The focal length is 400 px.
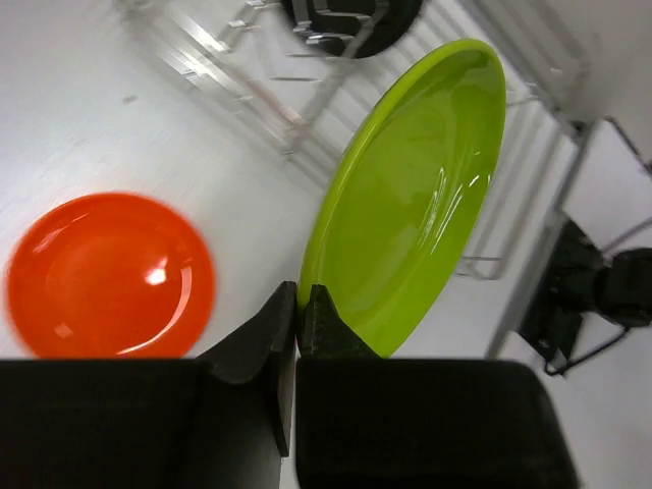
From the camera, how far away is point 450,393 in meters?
0.032

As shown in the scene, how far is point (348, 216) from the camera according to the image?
0.172 meters

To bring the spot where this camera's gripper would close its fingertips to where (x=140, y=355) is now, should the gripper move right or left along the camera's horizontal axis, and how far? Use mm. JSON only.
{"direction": "left", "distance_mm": 140}

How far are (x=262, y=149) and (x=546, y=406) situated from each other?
382 mm

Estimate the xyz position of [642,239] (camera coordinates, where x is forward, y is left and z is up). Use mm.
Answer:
(661, -542, 14)

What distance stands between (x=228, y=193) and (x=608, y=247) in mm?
595

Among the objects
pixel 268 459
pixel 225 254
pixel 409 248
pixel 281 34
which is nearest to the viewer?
pixel 268 459

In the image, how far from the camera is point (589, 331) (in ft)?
1.925

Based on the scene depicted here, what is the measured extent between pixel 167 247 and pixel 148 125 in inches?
4.25

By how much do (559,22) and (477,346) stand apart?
1.550ft

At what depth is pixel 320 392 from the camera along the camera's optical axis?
1.29 inches

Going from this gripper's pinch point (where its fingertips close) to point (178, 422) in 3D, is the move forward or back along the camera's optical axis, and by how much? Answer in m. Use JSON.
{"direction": "back", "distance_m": 0.110}

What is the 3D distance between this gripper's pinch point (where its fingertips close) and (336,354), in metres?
0.068

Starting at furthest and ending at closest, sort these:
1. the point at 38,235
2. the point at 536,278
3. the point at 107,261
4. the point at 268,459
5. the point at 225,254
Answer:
the point at 536,278, the point at 225,254, the point at 107,261, the point at 38,235, the point at 268,459

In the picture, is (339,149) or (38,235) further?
(339,149)

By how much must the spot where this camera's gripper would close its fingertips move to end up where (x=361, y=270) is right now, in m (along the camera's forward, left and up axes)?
(0.044, -0.026, 0.006)

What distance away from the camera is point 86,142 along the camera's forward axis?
0.326 metres

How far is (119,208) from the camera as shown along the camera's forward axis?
1.053 ft

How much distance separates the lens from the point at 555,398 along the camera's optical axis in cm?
54.5

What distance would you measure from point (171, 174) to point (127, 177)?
3.6 centimetres

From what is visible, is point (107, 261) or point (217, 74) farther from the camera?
point (217, 74)

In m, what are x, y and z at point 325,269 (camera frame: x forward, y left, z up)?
(0.163, -0.003, -0.009)

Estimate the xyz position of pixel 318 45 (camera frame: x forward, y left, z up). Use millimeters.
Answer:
(409, 0, 209)

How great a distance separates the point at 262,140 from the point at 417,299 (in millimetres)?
241

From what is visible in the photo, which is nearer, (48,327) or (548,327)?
(48,327)

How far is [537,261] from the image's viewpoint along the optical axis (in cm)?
55.2

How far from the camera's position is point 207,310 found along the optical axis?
345 mm
